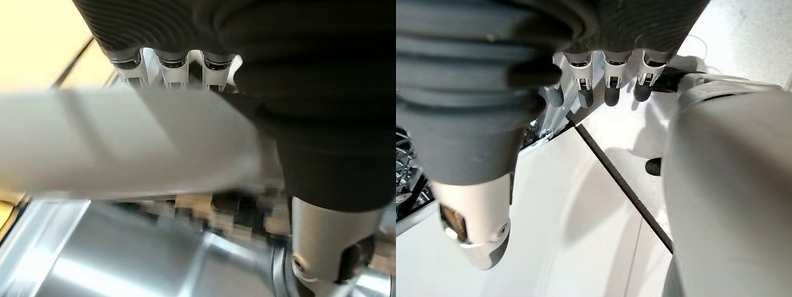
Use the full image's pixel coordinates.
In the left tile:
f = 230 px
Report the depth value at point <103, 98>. The camera is 82 millimeters from point <103, 98>.
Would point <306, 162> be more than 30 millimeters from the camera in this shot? Yes.
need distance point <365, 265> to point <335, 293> It comes to 18 millimeters.
